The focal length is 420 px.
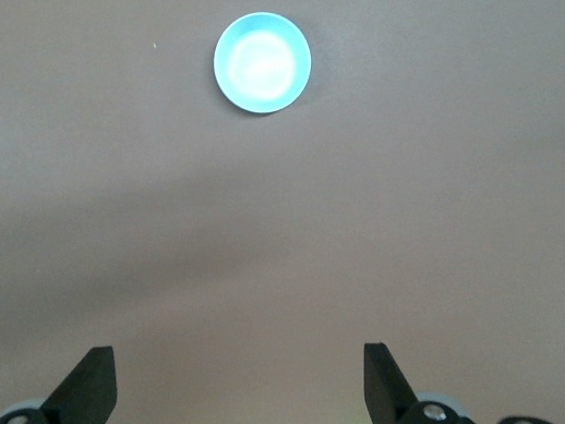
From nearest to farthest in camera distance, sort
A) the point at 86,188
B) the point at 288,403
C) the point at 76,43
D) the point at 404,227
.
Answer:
the point at 76,43 < the point at 86,188 < the point at 404,227 < the point at 288,403

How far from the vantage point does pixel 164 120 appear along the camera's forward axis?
0.558m

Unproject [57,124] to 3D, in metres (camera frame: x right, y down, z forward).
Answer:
(-0.301, -0.116, 0.547)

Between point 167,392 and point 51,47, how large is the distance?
1.709ft

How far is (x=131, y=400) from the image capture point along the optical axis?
0.647 meters

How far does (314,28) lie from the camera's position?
1.801ft

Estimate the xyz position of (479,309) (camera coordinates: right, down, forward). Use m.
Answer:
(0.302, 0.149, 0.661)

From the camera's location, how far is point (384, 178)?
602mm

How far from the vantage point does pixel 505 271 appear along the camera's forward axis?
0.650m

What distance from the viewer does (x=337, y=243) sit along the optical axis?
0.618m

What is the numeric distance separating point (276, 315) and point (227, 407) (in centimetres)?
17.1

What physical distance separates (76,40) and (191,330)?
1.415 feet

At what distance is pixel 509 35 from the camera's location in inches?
22.49

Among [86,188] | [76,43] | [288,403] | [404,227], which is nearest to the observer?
[76,43]

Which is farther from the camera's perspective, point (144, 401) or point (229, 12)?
point (144, 401)

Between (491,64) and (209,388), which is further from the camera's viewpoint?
(209,388)

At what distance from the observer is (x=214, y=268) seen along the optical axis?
2.002 feet

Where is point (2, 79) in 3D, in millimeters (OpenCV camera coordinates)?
(-365, -174, 528)

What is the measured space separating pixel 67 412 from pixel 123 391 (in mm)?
597

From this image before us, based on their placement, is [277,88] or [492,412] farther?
[492,412]

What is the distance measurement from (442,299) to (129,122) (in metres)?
0.523

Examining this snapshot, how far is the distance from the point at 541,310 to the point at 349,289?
12.10 inches

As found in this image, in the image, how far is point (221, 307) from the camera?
0.625 meters
